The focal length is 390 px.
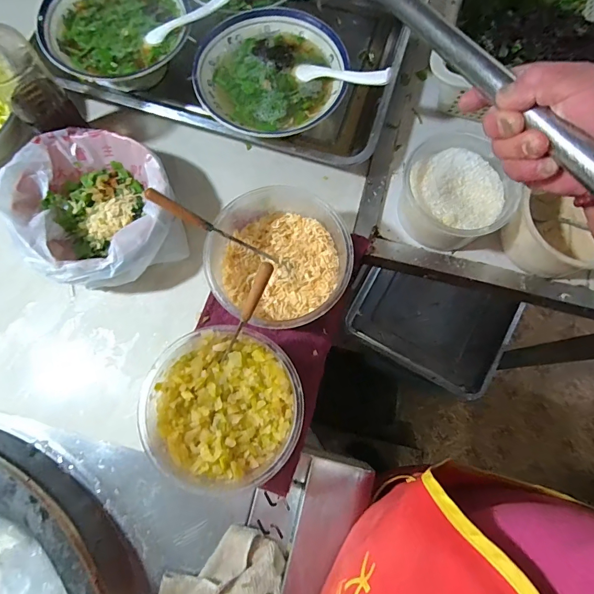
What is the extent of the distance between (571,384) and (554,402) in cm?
8.4

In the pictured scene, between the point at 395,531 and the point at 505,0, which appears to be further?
the point at 505,0

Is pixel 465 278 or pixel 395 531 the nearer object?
pixel 395 531

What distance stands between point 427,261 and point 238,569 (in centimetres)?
43.6

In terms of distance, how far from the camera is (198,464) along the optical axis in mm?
389

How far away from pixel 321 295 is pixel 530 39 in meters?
0.442

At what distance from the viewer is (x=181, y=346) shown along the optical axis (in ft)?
1.347

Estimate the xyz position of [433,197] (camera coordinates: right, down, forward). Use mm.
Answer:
(166, -120, 470)

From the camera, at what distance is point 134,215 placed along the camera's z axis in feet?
1.602

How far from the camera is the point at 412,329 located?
3.015ft

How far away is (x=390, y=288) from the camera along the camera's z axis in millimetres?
927

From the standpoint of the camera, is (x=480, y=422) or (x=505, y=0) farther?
(x=480, y=422)

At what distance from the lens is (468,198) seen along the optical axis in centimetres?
48.7

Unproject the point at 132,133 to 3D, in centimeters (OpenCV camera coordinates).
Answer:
(-23.9, -23.8, 56.1)

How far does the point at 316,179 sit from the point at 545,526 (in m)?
0.444

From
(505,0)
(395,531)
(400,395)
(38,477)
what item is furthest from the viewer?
(400,395)

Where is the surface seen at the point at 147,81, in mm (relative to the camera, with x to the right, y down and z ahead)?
(-226, -326, 586)

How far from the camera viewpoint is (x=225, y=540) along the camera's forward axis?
474 millimetres

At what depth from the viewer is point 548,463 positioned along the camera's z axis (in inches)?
50.61

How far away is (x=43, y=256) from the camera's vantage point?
42.6cm

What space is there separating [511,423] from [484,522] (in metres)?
1.286

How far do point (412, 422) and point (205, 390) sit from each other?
106.2 cm

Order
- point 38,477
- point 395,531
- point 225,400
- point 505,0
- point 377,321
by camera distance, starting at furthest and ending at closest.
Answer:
point 377,321, point 505,0, point 38,477, point 225,400, point 395,531
